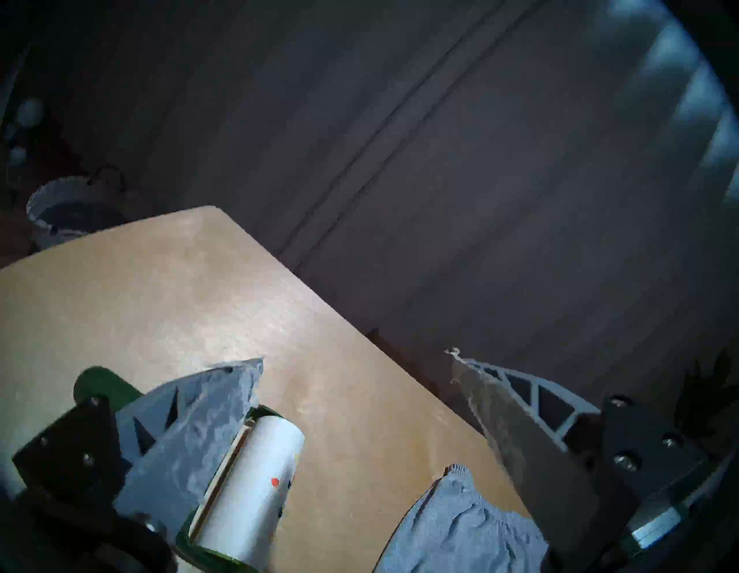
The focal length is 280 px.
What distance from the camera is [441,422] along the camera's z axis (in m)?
0.427

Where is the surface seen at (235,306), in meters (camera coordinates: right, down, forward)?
(-0.146, 0.024, 0.309)

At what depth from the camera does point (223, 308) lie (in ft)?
0.968

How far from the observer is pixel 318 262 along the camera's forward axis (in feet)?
3.601

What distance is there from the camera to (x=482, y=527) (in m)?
0.294

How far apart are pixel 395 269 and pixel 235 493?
0.952 meters

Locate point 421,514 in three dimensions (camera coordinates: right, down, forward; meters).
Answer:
(0.059, 0.237, 0.259)

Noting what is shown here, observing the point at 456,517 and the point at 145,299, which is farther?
the point at 456,517

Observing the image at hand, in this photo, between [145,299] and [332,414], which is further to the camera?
[332,414]

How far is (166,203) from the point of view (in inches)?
42.78

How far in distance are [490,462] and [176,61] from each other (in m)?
1.558

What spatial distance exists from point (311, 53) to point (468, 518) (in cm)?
119.7

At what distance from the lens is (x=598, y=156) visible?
2.643 ft

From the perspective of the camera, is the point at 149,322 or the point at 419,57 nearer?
the point at 149,322

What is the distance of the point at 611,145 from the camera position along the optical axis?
2.567 feet

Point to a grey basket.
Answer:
[68,204]

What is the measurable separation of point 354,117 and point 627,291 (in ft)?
3.866

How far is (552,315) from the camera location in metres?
1.015
